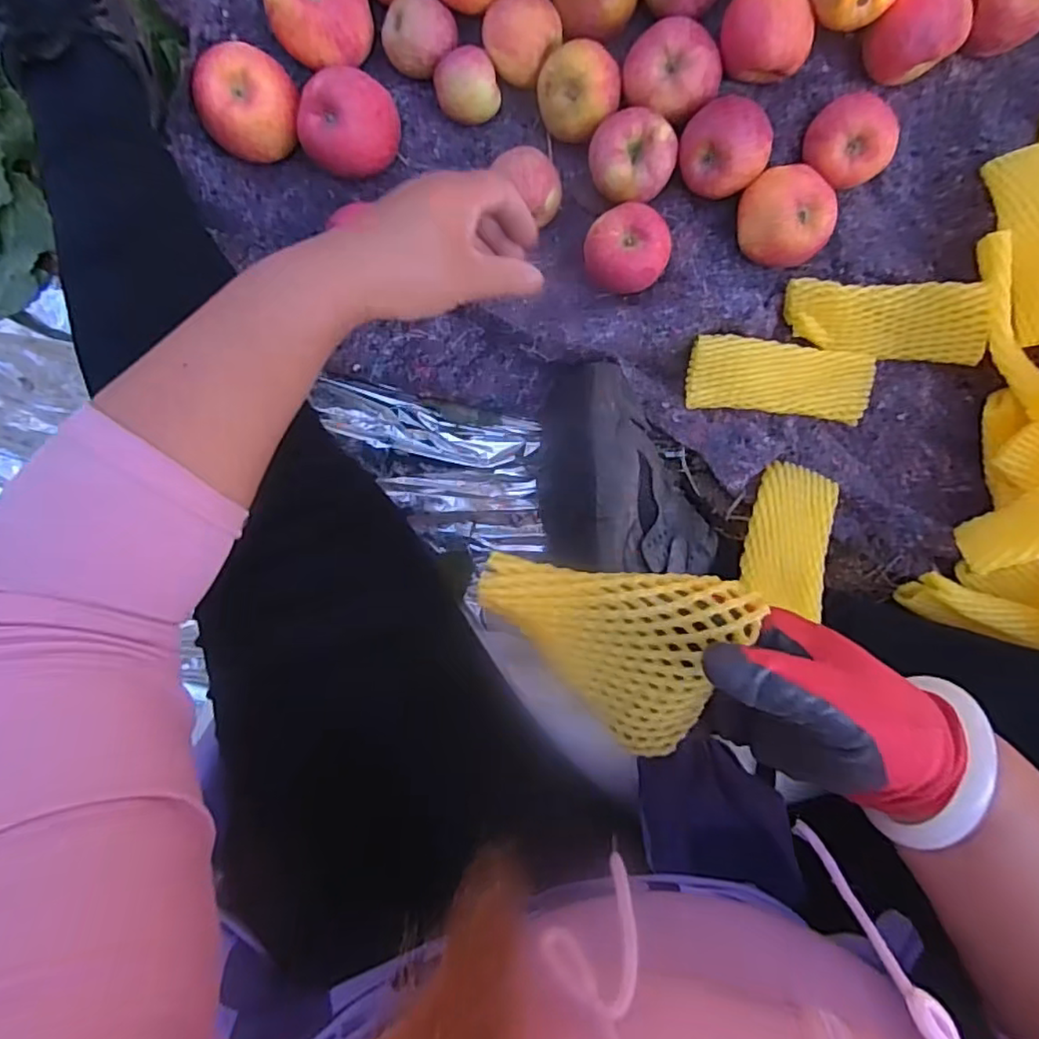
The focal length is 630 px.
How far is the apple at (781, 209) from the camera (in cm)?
52.3
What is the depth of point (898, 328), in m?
0.501
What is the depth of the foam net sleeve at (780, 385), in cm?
53.2
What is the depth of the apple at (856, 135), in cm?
51.6
